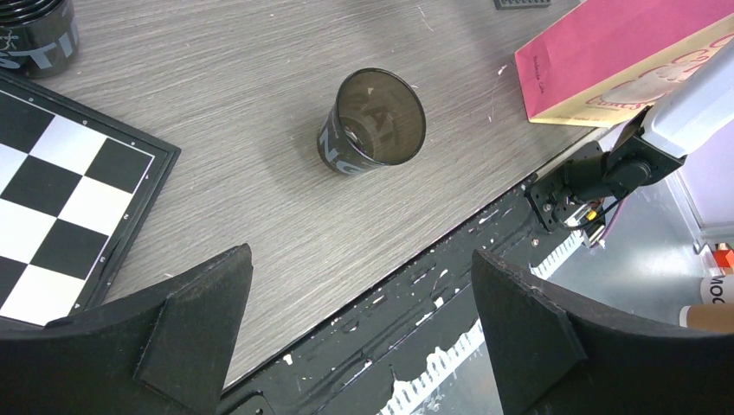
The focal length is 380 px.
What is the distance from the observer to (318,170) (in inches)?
15.28

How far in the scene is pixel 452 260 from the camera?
0.44 metres

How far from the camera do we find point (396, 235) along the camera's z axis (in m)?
0.42

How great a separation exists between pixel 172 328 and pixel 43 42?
27.8 cm

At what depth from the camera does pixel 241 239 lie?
1.124 ft

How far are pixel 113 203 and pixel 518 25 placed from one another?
59.7 centimetres

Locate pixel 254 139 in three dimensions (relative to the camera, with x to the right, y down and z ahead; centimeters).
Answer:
(-10.9, -6.8, 36.4)

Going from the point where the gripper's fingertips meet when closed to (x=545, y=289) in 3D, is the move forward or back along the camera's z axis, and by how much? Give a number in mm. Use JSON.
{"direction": "back", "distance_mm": 52}

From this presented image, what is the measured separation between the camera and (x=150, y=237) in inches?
12.20

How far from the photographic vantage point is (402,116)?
13.88 inches

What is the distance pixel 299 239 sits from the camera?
36.6 centimetres

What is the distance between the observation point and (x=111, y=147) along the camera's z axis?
0.29 m

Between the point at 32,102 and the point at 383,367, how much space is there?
0.37 m

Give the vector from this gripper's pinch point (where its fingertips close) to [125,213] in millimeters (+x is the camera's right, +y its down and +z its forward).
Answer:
(-185, -15, 138)

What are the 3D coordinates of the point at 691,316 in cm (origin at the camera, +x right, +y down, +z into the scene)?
(54.8, 18.0, 62.4)

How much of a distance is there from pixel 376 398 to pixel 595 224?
0.43m

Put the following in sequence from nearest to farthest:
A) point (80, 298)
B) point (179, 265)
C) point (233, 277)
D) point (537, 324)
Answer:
point (537, 324) → point (233, 277) → point (80, 298) → point (179, 265)

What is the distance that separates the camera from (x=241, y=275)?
0.14 metres

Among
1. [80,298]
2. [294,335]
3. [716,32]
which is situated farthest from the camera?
[716,32]

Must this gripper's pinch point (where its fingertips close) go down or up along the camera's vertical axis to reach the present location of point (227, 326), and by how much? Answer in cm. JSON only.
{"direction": "down", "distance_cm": 2.1}

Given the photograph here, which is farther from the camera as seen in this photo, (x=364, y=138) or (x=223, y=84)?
(x=364, y=138)

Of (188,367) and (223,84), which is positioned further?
(223,84)

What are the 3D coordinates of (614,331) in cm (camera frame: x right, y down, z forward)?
(4.3, 2.1, 6.5)

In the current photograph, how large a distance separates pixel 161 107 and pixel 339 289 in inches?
9.29

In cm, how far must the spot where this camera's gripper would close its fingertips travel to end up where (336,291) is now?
23.6

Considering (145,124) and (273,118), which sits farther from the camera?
(273,118)

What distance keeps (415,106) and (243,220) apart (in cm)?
19.0
